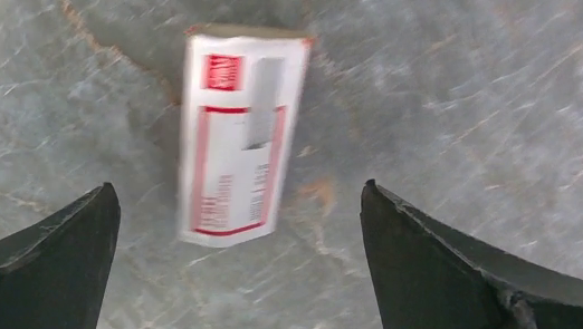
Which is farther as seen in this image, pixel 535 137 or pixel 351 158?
pixel 535 137

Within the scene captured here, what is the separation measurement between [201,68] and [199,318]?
0.121 meters

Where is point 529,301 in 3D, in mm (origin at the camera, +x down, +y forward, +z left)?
(18, 67, -31)

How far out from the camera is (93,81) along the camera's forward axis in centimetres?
13.8

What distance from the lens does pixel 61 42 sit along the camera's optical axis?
0.425 feet

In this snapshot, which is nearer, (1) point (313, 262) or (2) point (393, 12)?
(2) point (393, 12)

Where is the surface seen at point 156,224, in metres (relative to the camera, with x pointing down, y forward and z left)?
(0.022, 0.173, 0.049)

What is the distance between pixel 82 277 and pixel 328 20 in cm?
10.7

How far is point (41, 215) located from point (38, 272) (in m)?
0.077

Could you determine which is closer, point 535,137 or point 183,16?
point 183,16

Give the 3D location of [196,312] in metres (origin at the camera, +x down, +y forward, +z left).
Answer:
(0.063, 0.204, 0.041)

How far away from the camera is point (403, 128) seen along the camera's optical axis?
193 millimetres

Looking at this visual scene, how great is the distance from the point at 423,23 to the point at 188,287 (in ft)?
0.441

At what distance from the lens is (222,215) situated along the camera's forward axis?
0.156 m

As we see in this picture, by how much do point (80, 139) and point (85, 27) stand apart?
1.42 inches

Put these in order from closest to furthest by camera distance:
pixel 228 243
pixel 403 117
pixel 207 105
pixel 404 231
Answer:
pixel 404 231 → pixel 207 105 → pixel 228 243 → pixel 403 117

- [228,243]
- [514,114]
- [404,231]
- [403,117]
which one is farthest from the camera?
[514,114]

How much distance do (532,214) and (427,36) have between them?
0.417 feet

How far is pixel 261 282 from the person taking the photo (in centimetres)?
20.9

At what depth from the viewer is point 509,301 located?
0.071 meters

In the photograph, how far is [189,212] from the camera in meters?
0.152

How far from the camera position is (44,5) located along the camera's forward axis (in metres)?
0.123

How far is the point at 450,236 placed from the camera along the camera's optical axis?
0.341 feet
